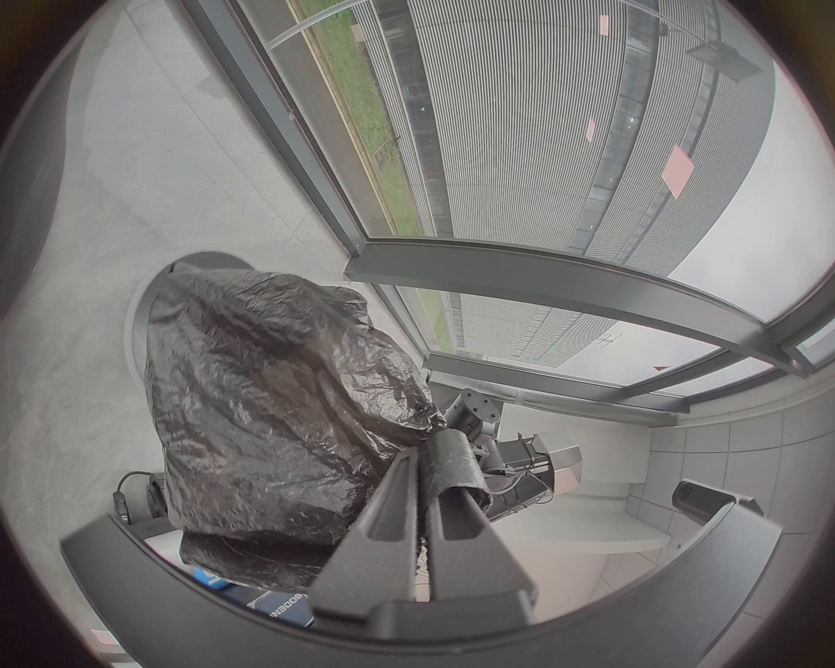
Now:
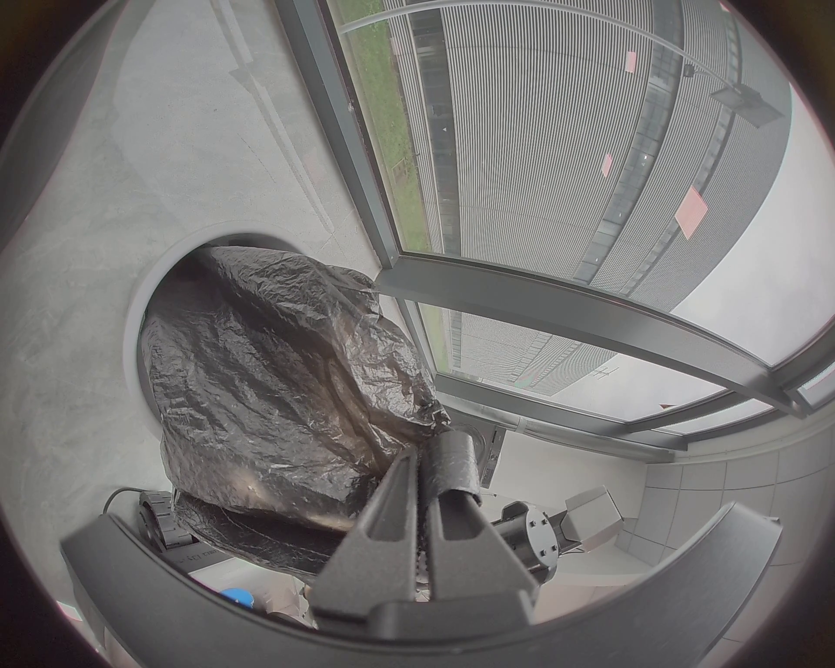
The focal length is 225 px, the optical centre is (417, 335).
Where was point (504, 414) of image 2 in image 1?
[501, 387]
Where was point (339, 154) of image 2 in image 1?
[289, 160]
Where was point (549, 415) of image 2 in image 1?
[545, 385]
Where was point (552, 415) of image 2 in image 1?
[548, 385]
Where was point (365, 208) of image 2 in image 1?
[324, 204]
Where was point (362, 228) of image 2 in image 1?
[324, 223]
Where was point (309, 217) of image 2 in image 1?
[270, 222]
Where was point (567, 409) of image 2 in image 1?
[563, 378]
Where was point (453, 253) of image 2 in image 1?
[415, 234]
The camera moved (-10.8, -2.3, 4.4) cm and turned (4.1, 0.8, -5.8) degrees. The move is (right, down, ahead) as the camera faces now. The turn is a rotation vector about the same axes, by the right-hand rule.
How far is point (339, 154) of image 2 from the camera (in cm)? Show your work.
Match in image 1: (289, 160)
Lens distortion: too large to triangulate
Estimated depth ≈ 43.7 cm
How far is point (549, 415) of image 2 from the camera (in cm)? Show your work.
Match in image 1: (545, 385)
Lens distortion: too large to triangulate
Estimated depth ≈ 181.0 cm
